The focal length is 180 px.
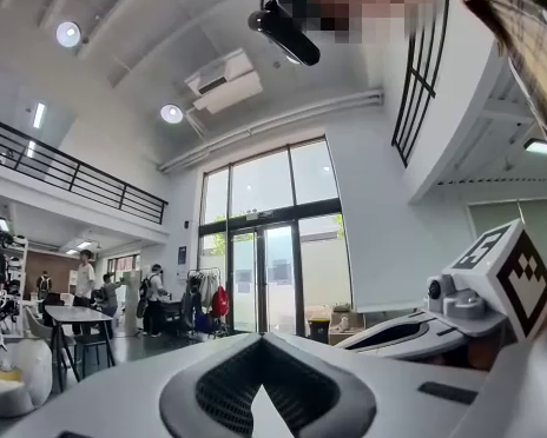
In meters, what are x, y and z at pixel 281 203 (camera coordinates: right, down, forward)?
(0.170, -0.356, 3.983)

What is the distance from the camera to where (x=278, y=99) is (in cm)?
443.0

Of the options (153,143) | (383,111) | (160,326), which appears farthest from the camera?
(153,143)

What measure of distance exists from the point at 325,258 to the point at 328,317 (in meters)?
1.093

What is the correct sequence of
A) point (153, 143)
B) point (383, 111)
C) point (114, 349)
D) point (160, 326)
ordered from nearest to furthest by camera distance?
point (114, 349) < point (160, 326) < point (383, 111) < point (153, 143)

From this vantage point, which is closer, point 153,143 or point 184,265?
point 184,265

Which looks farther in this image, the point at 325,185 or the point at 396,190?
the point at 325,185

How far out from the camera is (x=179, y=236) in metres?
4.295

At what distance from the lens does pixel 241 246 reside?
394.0cm

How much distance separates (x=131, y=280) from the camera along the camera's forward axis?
3844 mm

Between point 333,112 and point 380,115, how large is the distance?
1103 mm

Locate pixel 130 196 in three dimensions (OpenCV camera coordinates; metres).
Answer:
(-3.676, -0.727, 3.872)

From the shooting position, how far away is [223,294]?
3.223m

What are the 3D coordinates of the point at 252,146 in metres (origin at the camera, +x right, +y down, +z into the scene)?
(-0.505, -1.861, 4.477)

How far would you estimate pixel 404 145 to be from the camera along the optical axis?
2917 millimetres

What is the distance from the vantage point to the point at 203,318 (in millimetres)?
3061

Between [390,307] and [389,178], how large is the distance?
91.12 inches

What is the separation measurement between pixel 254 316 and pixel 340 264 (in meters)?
2.016

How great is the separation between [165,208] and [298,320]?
473.6cm

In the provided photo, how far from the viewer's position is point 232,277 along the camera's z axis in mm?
3742

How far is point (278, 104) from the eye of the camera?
4350 millimetres

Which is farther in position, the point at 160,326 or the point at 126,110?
the point at 126,110

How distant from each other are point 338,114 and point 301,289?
4094 millimetres
